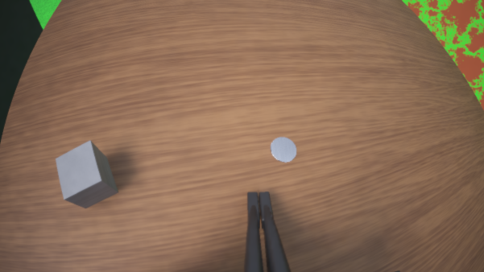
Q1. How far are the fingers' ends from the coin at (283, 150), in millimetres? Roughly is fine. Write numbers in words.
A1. Forty-six millimetres

